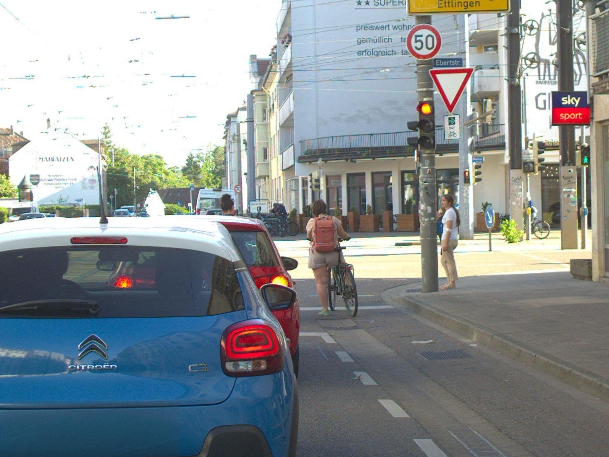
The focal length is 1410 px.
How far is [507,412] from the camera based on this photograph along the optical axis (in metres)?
10.5

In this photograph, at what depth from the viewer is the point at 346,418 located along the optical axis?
1039 centimetres

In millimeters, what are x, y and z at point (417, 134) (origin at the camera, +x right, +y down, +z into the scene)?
(5969, -4912, 74237)

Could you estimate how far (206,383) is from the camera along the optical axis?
564 cm

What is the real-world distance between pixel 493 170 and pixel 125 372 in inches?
2477

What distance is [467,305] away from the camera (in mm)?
19401

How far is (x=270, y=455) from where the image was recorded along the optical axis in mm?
5666

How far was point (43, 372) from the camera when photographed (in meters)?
5.59

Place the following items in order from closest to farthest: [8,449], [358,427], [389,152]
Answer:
[8,449] < [358,427] < [389,152]

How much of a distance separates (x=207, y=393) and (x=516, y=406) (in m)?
5.63

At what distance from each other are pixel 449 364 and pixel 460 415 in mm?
3219

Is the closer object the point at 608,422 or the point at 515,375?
the point at 608,422

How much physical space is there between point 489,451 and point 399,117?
65574mm

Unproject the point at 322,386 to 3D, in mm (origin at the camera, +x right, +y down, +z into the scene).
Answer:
(160, 1373, 12350)

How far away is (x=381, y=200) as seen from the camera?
237ft

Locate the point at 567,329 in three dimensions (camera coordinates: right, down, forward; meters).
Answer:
(2.90, 1.11, 15.50)

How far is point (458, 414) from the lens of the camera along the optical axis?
10682 millimetres

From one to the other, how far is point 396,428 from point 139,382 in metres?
4.64

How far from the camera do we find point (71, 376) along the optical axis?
5.59 meters

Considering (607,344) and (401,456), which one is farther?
(607,344)

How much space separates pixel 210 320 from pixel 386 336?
38.0 feet

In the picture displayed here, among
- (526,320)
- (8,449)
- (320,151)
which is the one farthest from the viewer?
(320,151)

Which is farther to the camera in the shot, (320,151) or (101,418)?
(320,151)
